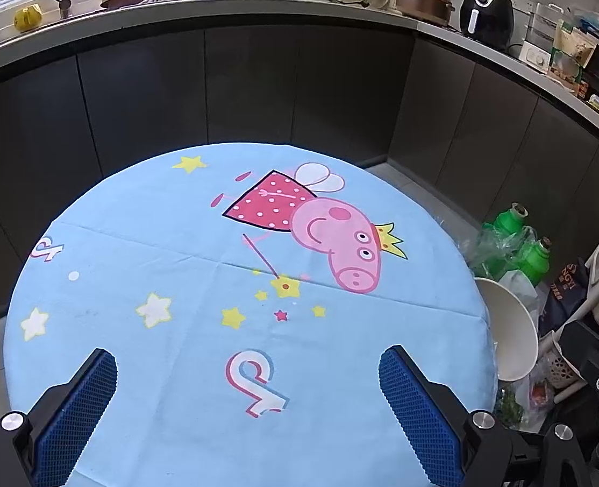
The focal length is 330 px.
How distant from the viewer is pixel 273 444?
222 mm

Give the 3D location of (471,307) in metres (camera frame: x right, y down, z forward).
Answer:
(0.205, 0.071, 0.346)

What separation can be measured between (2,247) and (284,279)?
880 mm

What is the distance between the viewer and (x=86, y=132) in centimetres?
67.9

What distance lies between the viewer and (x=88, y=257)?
32.6 cm

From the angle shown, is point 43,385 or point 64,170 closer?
point 43,385

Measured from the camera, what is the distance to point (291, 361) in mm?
279

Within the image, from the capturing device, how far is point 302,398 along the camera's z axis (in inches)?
10.02

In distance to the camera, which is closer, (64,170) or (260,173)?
(260,173)

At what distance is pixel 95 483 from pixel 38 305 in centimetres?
20.2

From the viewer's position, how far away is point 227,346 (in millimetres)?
279

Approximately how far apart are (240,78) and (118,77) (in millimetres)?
366

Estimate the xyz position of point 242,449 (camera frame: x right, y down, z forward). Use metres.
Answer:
(-0.039, 0.157, 0.215)

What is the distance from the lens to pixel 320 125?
4.070 feet

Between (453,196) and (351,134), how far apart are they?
57.7 cm

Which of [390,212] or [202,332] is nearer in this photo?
[202,332]

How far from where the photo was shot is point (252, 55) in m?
0.862
